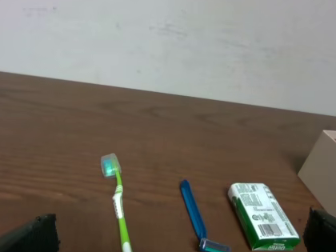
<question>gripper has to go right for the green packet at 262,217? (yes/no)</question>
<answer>yes</answer>
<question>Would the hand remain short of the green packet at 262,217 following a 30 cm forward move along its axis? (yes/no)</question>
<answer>no</answer>
